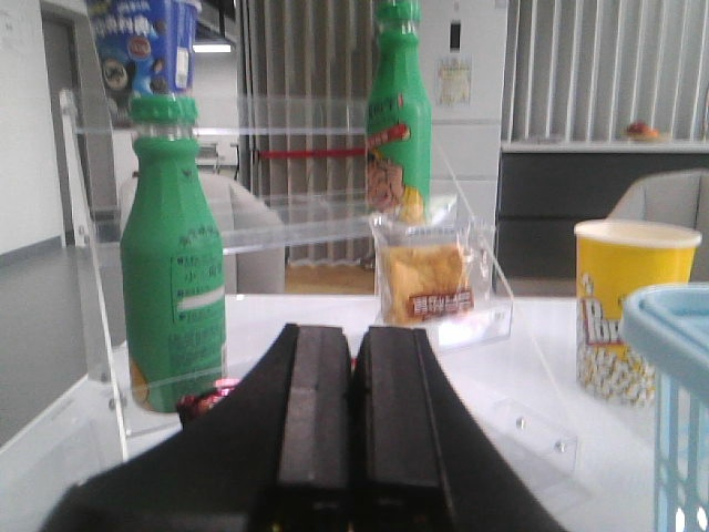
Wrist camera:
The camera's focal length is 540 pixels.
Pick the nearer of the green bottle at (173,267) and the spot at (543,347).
The green bottle at (173,267).

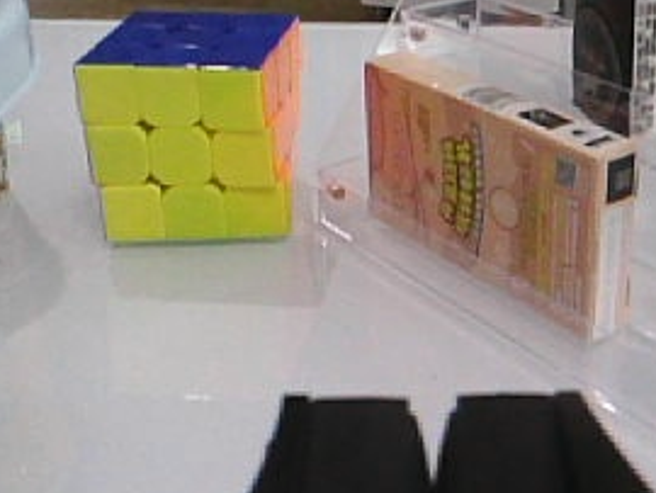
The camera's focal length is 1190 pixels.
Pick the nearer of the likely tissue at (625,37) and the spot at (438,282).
The likely tissue at (625,37).

